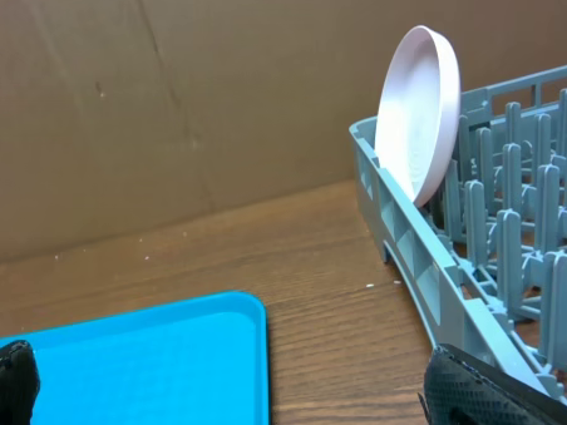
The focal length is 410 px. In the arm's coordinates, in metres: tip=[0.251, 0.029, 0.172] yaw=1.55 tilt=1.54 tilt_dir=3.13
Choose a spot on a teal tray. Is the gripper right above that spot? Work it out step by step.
Teal tray: pixel (153, 372)
Where the gripper would land: below the image
Gap right in the image ≈ -0.133 m
Gap up in the image ≈ 0.198 m
Image right, in the arm's axes = (cos(yaw), sin(yaw)) = (cos(1.55), sin(1.55)) = (0.021, 1.000)
Image up, in the arm's axes = (-sin(yaw), cos(yaw)) = (-1.000, 0.021)
Move = gap right × image right + gap up × image up = -0.133 × (0.021, 1.000) + 0.198 × (-1.000, 0.021) = (-0.201, -0.129) m
New position = tip + move = (0.251, 0.029) + (-0.201, -0.129) = (0.050, -0.100) m
Distance to move = √((-0.201)² + (-0.129)²) = 0.239 m
Lined up (within 0.02 m)? 0.239 ≥ 0.02, so no
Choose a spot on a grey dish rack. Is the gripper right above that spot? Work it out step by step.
Grey dish rack: pixel (511, 253)
Where the gripper would land: below the image
Gap right in the image ≈ 0.160 m
Gap up in the image ≈ 0.164 m
Image right, in the arm's axes = (cos(yaw), sin(yaw)) = (cos(1.55), sin(1.55)) = (0.021, 1.000)
Image up, in the arm's axes = (-sin(yaw), cos(yaw)) = (-1.000, 0.021)
Move = gap right × image right + gap up × image up = 0.160 × (0.021, 1.000) + 0.164 × (-1.000, 0.021) = (-0.161, 0.163) m
New position = tip + move = (0.251, 0.029) + (-0.161, 0.163) = (0.090, 0.192) m
Distance to move = √((-0.161)² + 0.163²) = 0.229 m
Lined up (within 0.02 m)? 0.229 ≥ 0.02, so no
